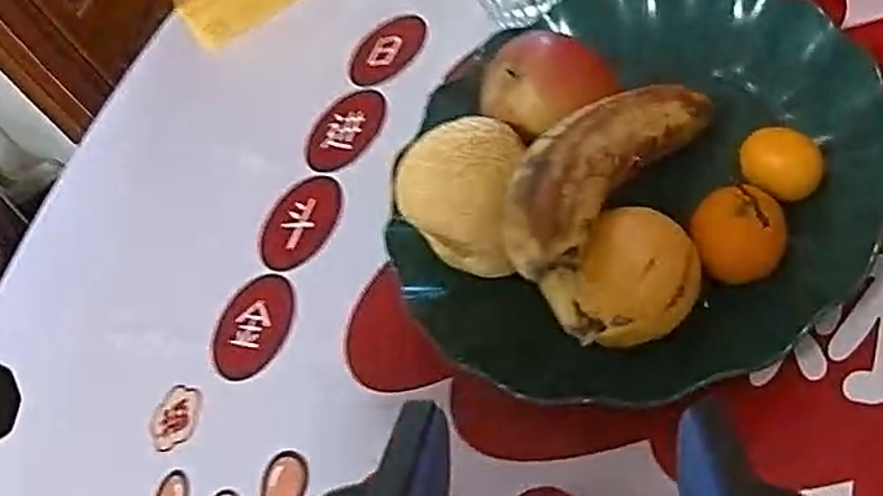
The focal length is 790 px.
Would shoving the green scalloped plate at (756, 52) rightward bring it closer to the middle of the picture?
no
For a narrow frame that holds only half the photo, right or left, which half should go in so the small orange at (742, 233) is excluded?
left
